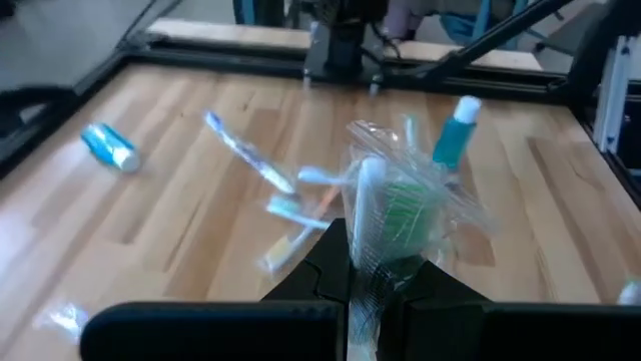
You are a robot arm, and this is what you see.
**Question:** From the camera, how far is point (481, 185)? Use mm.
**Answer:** 389

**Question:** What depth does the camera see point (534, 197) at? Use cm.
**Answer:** 37.8

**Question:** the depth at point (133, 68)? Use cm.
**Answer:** 54.0

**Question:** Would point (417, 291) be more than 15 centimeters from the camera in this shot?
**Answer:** no

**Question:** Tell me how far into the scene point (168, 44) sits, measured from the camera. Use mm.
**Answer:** 568

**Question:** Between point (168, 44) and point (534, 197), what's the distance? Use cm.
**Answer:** 61.2

